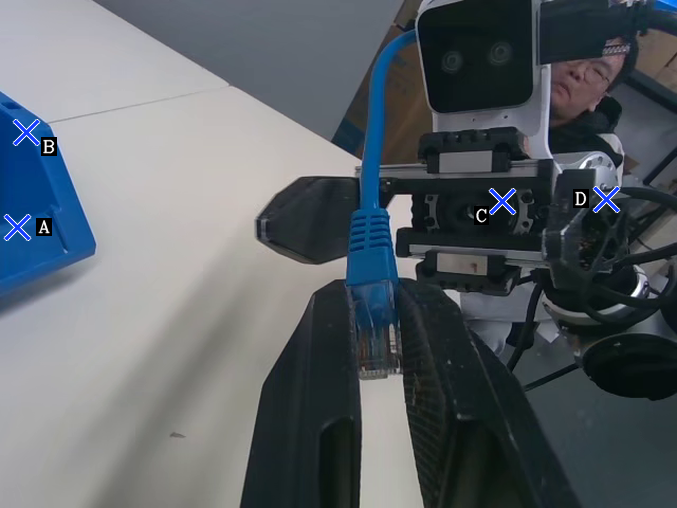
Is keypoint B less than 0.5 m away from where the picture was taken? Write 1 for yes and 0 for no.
1

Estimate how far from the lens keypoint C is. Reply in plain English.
The distance between the lens and keypoint C is 0.149 m.

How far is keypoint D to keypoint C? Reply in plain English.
The straight-line distance between keypoint D and keypoint C is 0.033 m.

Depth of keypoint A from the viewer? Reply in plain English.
From the viewpoint of this photo, keypoint A is 0.187 m away.

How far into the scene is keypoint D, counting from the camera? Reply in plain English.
The distance between the lens and keypoint D is 0.139 m.

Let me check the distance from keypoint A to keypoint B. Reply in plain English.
The distance of keypoint A from keypoint B is about 0.048 m.

